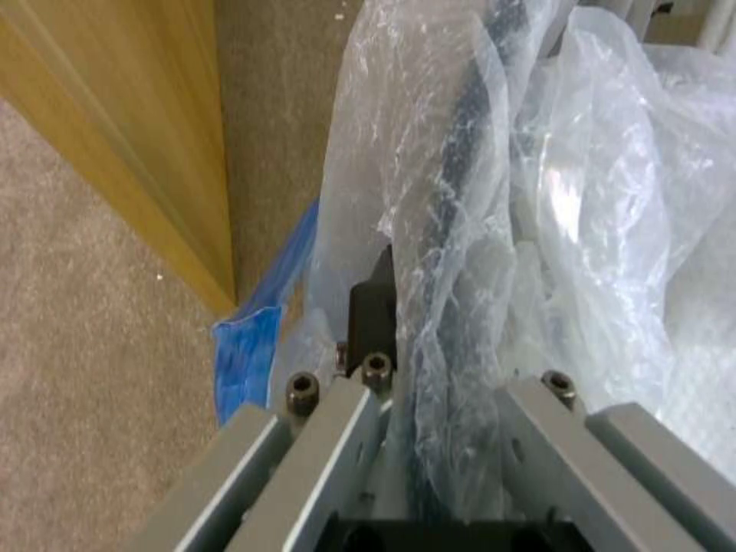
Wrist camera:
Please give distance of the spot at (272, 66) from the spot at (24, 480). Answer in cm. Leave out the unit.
50.0

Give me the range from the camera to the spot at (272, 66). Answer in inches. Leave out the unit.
23.2

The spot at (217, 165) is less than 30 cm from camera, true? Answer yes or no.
No

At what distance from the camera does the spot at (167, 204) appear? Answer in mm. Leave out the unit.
269

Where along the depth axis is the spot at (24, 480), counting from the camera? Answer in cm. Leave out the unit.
37.4

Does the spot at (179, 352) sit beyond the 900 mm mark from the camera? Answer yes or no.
No

